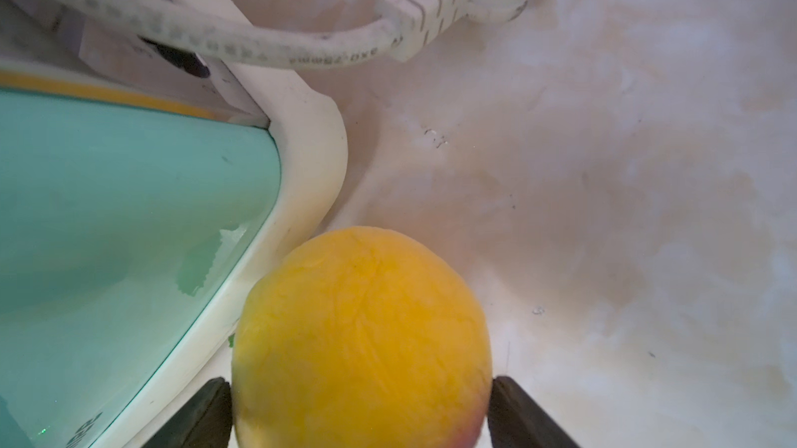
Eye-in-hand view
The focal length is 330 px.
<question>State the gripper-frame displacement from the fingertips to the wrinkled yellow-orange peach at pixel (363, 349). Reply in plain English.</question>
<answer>I'd say 0.002 m to the right, 0.026 m up and 0.006 m back.</answer>
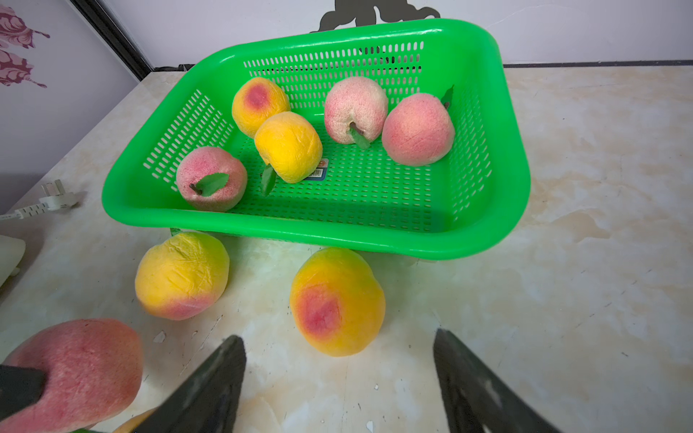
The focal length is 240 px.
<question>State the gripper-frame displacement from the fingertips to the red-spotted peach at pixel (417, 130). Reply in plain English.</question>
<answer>I'd say 0.077 m to the right, 0.046 m up and 0.191 m forward.</answer>
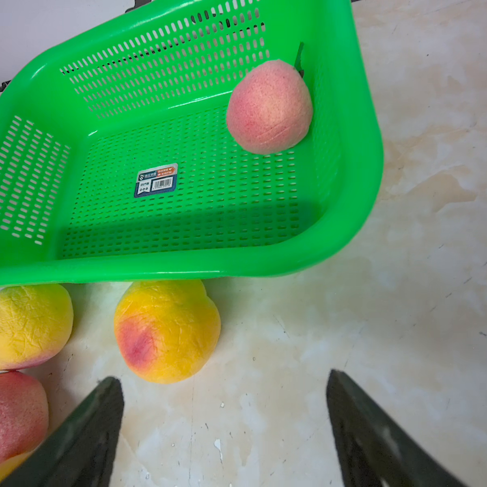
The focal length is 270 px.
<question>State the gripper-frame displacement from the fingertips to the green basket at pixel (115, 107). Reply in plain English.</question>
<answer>I'd say 0.147 m to the left, 0.069 m up and 0.329 m forward.</answer>
